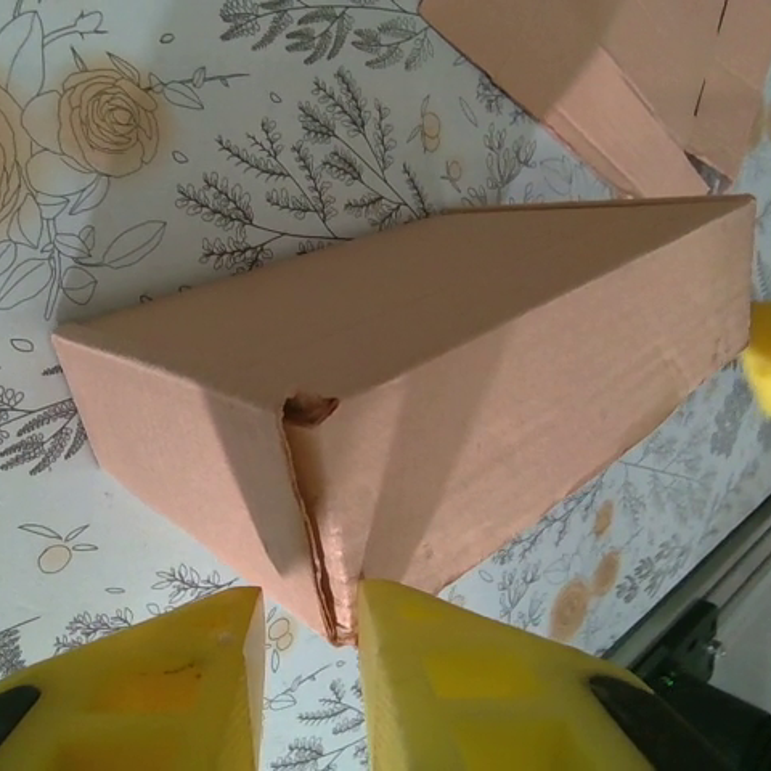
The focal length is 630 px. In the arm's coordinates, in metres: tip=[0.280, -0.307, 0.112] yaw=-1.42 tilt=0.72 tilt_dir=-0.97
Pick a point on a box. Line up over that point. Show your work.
Box: at (423, 386)
Spot straight below the gripper: (265, 586)
Error right in the picture ≈ 0.017 m
Error up in the picture ≈ 0.034 m
Picture right, in the arm's axes = (cos(yaw), sin(yaw)) = (cos(-1.42), sin(-1.42)) = (0.150, -0.989)
Picture up, in the arm's axes = (-sin(yaw), cos(yaw)) = (0.989, 0.150)
Move = error right × picture right + error up × picture up = 0.017 × (0.150, -0.989) + 0.034 × (0.989, 0.150) = (0.036, -0.012) m
Target = tip + move = (0.280, -0.307) + (0.036, -0.012) = (0.316, -0.319) m
Distance to move = √(0.036² + (-0.012)²) = 0.038 m
Lined up already (within 0.02 m)? 0.038 ≥ 0.02, so no
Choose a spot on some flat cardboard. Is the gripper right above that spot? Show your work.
Flat cardboard: at (615, 81)
Spot straight below the gripper: (265, 586)
Error right in the picture ≈ 0.235 m
Error up in the picture ≈ 0.136 m
Picture right, in the arm's axes = (cos(yaw), sin(yaw)) = (cos(-1.42), sin(-1.42)) = (0.150, -0.989)
Picture up, in the arm's axes = (-sin(yaw), cos(yaw)) = (0.989, 0.150)
Move = error right × picture right + error up × picture up = 0.235 × (0.150, -0.989) + 0.136 × (0.989, 0.150) = (0.170, -0.212) m
Target = tip + move = (0.280, -0.307) + (0.170, -0.212) = (0.450, -0.519) m
Distance to move = √(0.170² + (-0.212)²) = 0.272 m
Lined up (within 0.02 m)? 0.272 ≥ 0.02, so no
